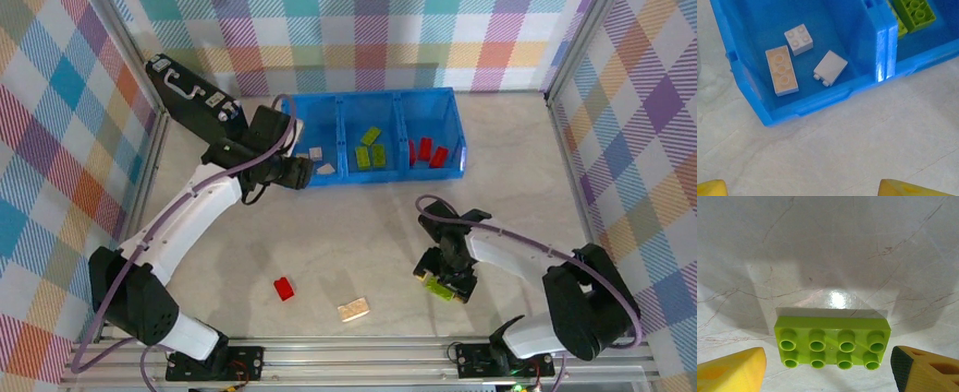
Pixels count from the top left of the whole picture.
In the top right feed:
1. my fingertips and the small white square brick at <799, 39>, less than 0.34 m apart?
yes
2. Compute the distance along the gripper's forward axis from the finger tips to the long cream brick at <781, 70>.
21.6 cm
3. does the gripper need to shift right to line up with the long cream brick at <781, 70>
no
